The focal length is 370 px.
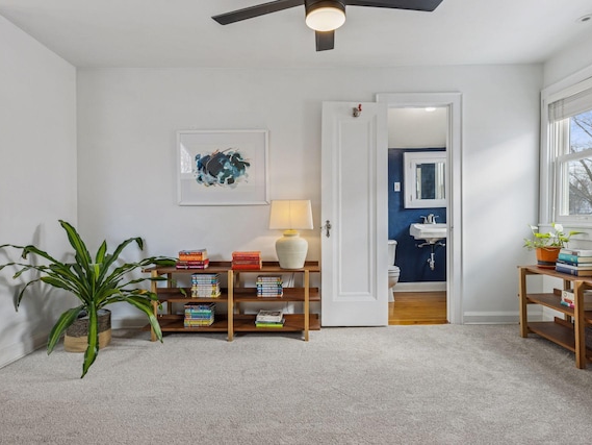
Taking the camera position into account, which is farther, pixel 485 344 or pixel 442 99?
pixel 442 99

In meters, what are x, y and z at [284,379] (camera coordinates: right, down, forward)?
(-0.07, 0.99, 2.32)

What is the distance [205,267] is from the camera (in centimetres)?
320

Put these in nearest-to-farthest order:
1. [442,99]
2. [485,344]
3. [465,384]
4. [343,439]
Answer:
1. [343,439]
2. [465,384]
3. [485,344]
4. [442,99]

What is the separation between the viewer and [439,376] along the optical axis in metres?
2.35

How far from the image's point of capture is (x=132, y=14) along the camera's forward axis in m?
2.59

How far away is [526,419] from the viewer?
72.8 inches

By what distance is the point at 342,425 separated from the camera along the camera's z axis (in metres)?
1.80

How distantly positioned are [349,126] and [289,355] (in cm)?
208

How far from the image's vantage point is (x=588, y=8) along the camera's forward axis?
2550 mm

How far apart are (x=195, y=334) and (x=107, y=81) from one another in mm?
2517

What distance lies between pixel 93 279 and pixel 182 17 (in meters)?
2.05

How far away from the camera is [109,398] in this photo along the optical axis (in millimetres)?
2093

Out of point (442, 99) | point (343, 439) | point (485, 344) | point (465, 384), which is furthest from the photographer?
point (442, 99)

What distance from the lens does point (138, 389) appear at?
2.20m

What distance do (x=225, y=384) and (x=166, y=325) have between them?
115cm

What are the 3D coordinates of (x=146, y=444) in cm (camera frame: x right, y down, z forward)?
(-68, 101, 167)

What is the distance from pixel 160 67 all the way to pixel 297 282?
2434 millimetres

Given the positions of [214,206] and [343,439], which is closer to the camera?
[343,439]

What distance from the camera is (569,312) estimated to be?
2.65m

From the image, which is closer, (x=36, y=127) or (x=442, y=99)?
(x=36, y=127)

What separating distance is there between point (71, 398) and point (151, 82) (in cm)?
274

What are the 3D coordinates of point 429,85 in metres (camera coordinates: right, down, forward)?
(1.28, -1.31, 3.53)
